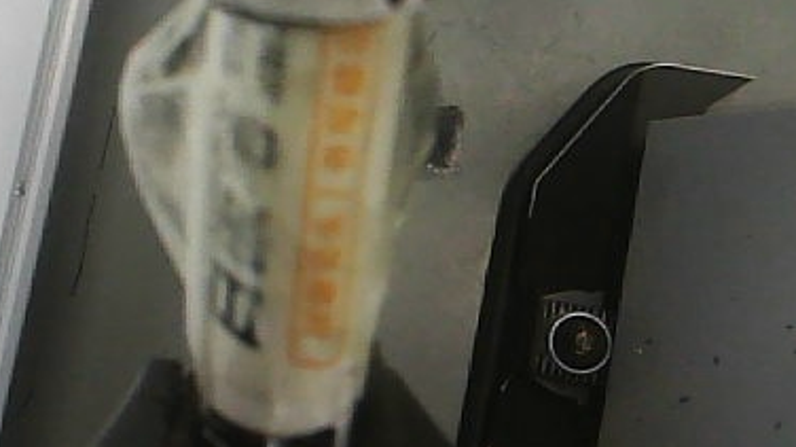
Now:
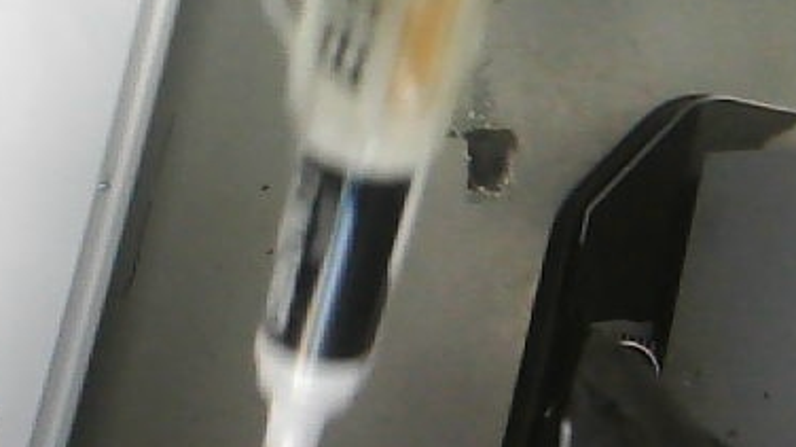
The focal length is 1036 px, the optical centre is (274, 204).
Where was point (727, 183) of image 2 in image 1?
[671, 150]
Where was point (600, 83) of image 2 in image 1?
[544, 55]
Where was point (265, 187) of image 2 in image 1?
hidden
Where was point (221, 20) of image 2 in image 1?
[159, 6]
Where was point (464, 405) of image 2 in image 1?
[423, 384]
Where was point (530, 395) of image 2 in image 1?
[487, 371]
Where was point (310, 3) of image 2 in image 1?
moved
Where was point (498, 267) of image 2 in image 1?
[451, 245]
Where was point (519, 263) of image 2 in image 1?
[471, 239]
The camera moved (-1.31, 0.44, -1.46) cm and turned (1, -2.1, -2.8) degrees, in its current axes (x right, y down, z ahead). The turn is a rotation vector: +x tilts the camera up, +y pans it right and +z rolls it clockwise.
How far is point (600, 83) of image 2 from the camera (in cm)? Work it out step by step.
Match in image 1: (544, 55)
Lens distortion: small
Corrected for the turn = (544, 55) rotated by (-1, 2.1, 2.8) degrees = (591, 86)
Shift in x = 591 - 600 = -9 px, too small to triangulate
Depth ≈ 104.2 cm
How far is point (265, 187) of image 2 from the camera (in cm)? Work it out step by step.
Match in image 1: hidden, so can't triangulate
Depth ≈ 107.3 cm
